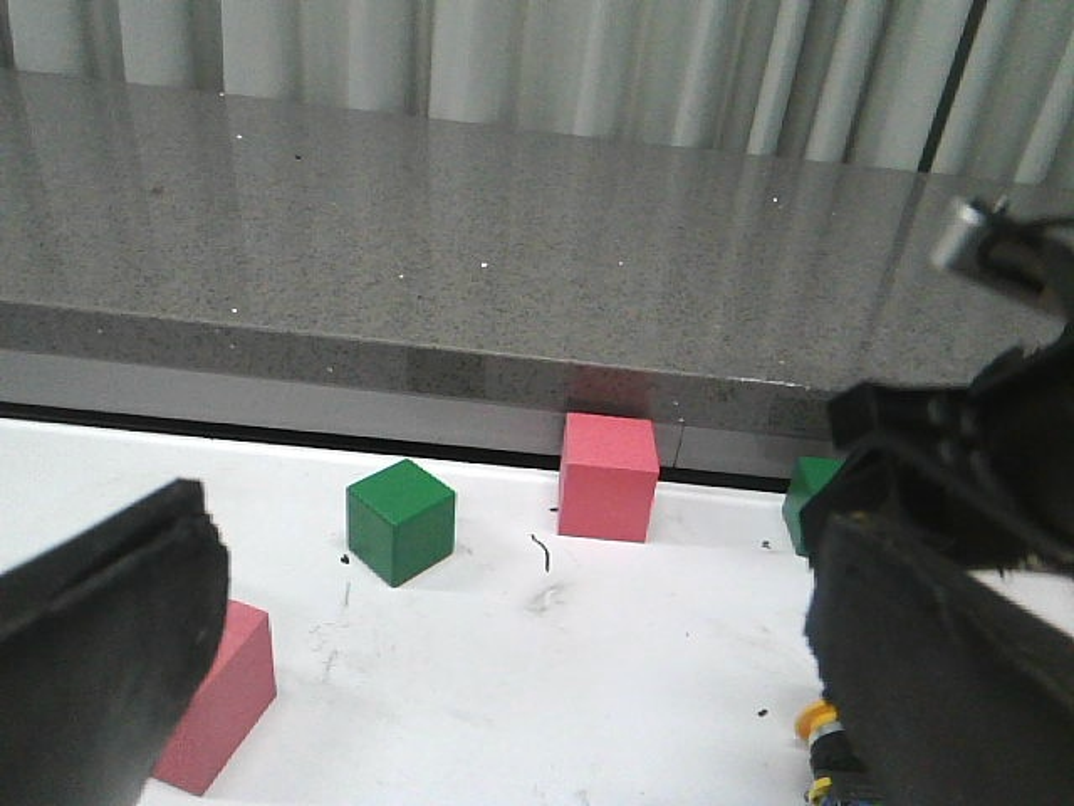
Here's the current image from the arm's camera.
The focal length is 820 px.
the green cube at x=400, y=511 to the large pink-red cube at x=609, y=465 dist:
134 mm.
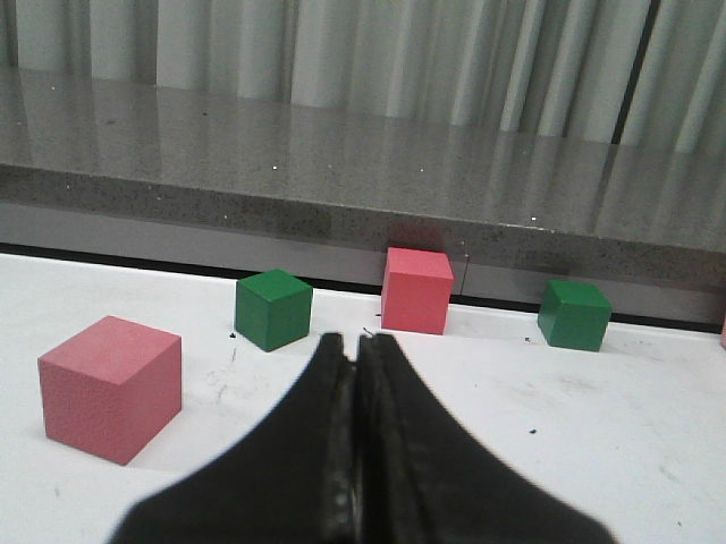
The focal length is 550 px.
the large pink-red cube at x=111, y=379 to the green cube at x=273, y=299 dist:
153 mm.
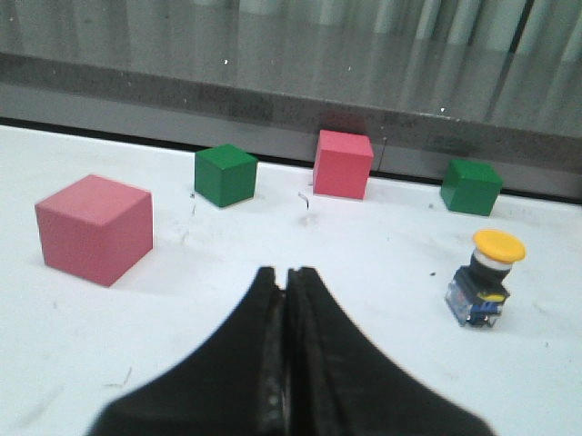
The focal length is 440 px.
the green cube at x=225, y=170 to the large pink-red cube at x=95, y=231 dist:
153 mm.
